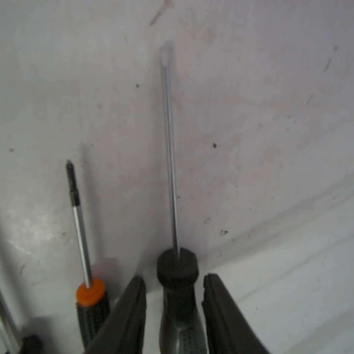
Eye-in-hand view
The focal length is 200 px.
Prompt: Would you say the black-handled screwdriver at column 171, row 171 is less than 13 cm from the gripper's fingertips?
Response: Yes

